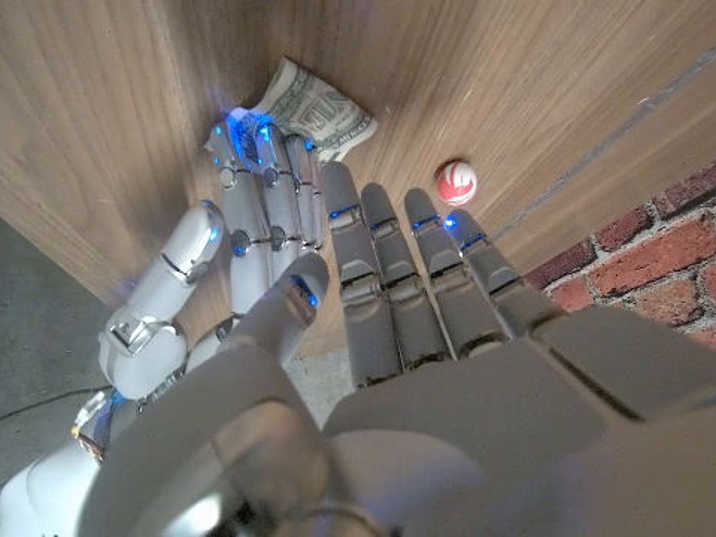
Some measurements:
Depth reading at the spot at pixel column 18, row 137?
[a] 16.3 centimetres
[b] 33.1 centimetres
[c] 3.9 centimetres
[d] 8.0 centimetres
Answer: [a]
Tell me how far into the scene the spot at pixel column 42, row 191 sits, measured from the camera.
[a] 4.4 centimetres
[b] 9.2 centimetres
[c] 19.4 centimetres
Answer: [c]
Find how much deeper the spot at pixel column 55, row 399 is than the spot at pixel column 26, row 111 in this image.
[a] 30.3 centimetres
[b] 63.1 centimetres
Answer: [b]
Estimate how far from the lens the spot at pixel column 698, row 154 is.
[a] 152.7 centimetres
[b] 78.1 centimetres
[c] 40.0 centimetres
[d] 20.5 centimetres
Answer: [c]
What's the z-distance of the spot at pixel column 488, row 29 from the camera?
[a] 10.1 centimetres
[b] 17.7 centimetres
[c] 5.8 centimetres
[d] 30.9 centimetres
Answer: [b]
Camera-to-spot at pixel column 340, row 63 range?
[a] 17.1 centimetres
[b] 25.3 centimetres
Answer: [a]
